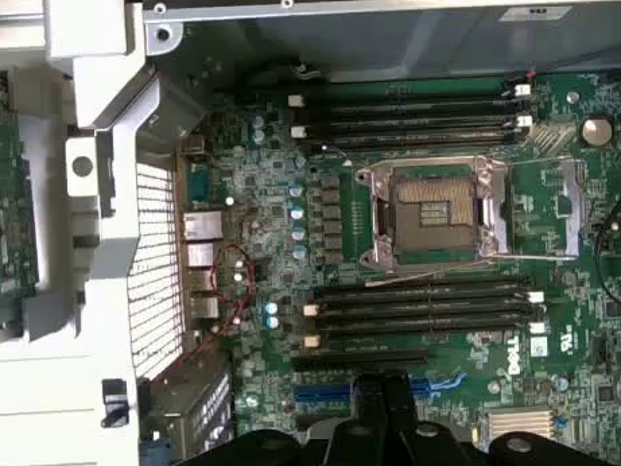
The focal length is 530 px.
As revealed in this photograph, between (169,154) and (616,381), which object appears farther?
(616,381)

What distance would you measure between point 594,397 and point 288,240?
23.5 centimetres

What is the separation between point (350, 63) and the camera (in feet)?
1.033

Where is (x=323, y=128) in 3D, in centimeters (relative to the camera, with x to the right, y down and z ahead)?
(0.9, -6.9, 35.2)

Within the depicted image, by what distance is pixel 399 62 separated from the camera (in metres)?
0.311

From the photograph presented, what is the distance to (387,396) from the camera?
131 millimetres

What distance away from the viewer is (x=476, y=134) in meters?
0.348

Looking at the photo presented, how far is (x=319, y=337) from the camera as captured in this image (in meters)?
0.355

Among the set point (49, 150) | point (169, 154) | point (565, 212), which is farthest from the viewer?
point (49, 150)

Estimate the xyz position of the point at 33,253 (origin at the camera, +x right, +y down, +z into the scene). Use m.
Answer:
(-0.186, 0.014, 0.365)

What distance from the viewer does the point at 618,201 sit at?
33.0 centimetres

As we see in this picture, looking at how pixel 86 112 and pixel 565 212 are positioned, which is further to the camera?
pixel 565 212

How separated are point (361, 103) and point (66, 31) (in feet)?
0.626

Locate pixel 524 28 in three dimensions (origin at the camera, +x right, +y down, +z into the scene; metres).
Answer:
(0.108, -0.103, 0.260)

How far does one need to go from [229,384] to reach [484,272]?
0.186m

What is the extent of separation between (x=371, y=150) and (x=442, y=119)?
52 mm

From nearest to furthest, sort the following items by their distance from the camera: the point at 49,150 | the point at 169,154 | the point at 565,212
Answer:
the point at 169,154 < the point at 565,212 < the point at 49,150

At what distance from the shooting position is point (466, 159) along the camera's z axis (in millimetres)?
350

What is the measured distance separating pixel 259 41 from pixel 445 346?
0.228 m

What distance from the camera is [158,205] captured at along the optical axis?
0.978 ft

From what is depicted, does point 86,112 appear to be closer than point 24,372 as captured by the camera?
Yes

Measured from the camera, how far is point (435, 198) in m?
0.351

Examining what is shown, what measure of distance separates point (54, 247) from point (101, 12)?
219 mm
